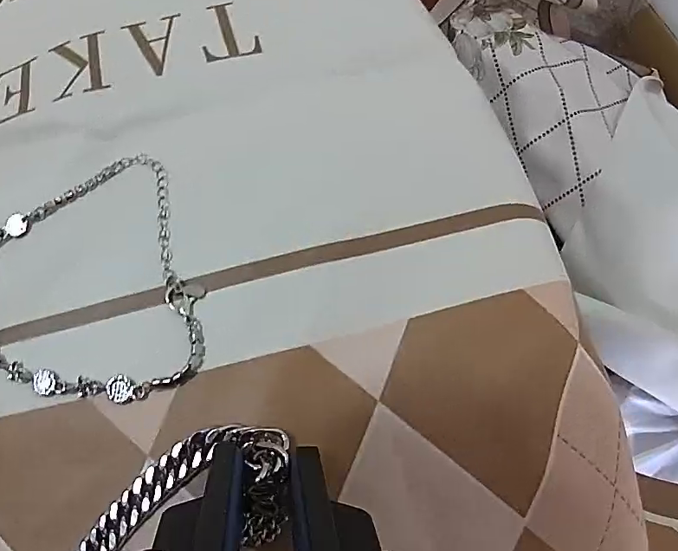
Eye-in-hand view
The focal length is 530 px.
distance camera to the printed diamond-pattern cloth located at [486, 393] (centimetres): 13
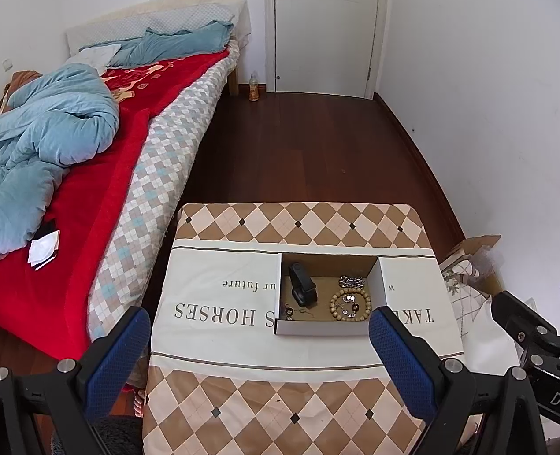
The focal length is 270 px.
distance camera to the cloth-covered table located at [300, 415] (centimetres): 34
